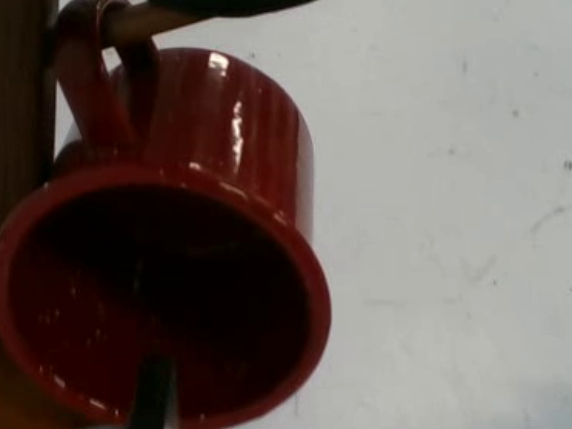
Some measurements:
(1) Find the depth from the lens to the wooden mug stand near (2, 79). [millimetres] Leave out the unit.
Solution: 256
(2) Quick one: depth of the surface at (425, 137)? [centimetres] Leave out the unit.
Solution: 50.9
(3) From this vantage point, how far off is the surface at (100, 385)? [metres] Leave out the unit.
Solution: 0.299
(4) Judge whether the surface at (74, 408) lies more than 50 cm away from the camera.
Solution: no
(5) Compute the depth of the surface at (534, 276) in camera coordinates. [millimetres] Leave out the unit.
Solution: 438
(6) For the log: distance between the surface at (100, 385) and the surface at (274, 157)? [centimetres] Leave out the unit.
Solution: 9.6
